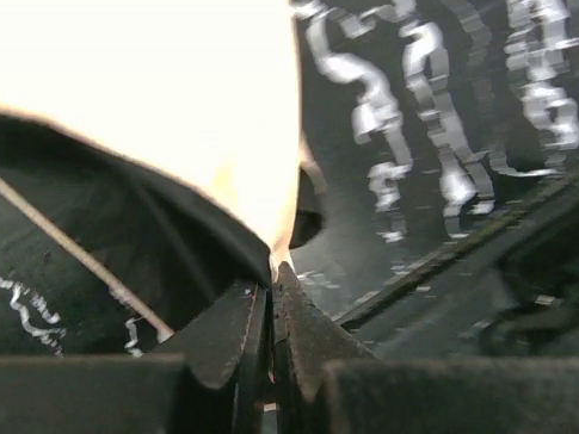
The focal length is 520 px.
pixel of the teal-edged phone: No teal-edged phone in this image.
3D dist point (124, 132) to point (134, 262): 5.5 cm.
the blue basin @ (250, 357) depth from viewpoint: Not in the image.
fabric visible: YES.
